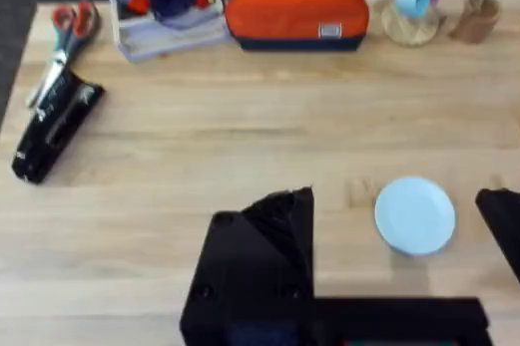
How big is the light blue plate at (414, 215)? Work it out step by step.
Physical size ≈ 11.5 cm
Edge pixels: (374, 215), (454, 215)
Size in pixels = 454 − 374 = 80 px
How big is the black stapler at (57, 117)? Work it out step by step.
Physical size ≈ 17.4 cm
Edge pixels: (17, 175), (83, 81)
Size in pixels = √((83 − 17)² + (175 − 81)²) = 115 px
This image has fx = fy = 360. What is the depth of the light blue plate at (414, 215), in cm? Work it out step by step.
Depth = focal length × physical size / size in pixels = 360 × 11.5 / 80 = 51.8 cm
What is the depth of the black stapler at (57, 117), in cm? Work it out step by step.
Depth = focal length × physical size / size in pixels = 360 × 17.4 / 115 = 54.5 cm
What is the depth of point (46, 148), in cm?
54.7
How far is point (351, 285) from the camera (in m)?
0.500
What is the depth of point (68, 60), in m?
0.621
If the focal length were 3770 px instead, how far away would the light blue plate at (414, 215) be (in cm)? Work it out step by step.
Depth = focal length × physical size / size in pixels = 3770 × 11.5 / 80 = 541.9 cm
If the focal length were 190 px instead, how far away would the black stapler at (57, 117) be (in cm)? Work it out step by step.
Depth = focal length × physical size / size in pixels = 190 × 17.4 / 115 = 28.7 cm
